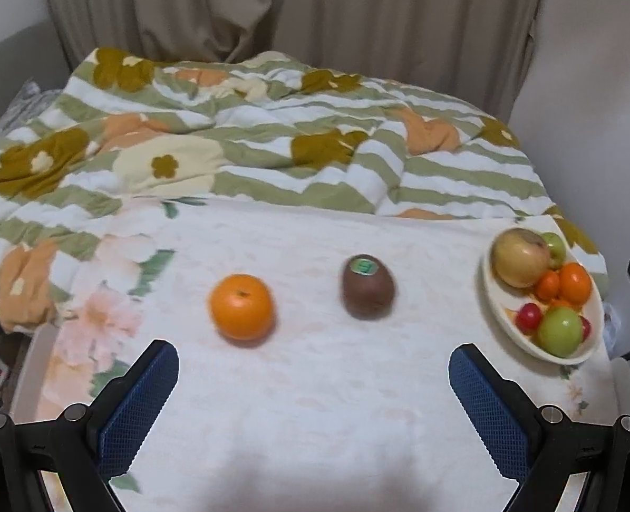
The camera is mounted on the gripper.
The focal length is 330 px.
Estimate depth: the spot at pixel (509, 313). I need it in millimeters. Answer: ~319 mm.
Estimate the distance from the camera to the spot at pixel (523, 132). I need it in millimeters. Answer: ~1093 mm.
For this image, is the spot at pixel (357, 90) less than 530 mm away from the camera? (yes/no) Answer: No.
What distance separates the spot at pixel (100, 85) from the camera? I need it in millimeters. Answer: ~773 mm.
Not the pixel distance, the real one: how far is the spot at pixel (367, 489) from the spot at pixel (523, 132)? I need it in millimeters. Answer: ~1406 mm.
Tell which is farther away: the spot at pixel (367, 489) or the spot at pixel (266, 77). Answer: The spot at pixel (266, 77).
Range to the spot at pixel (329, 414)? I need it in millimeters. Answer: ~251 mm.
